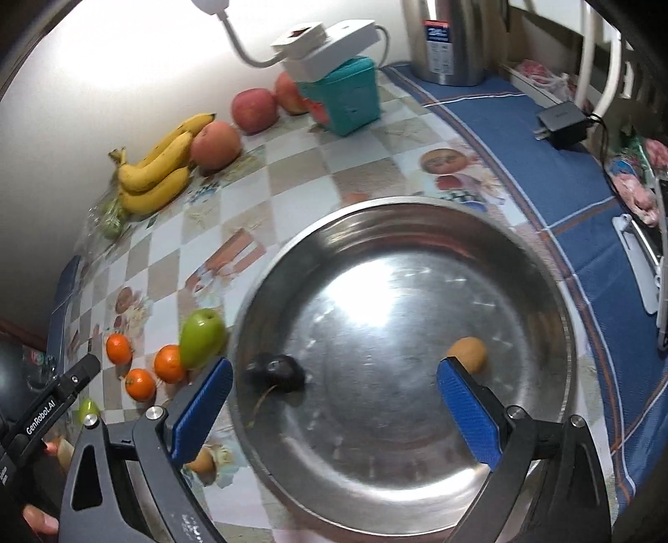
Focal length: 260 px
Of the spot at (338, 100) and the spot at (209, 329), nearest the camera position is the spot at (209, 329).
Between the spot at (148, 270) and the spot at (523, 193), the more distant from the lens is the spot at (148, 270).
Between the spot at (269, 483) and the spot at (416, 330), the object deeper in the scene is the spot at (416, 330).
The distance from the camera to the spot at (526, 269) is 13.9 centimetres.
distance from the spot at (209, 329) to the spot at (338, 100) is roughly 26.3 centimetres
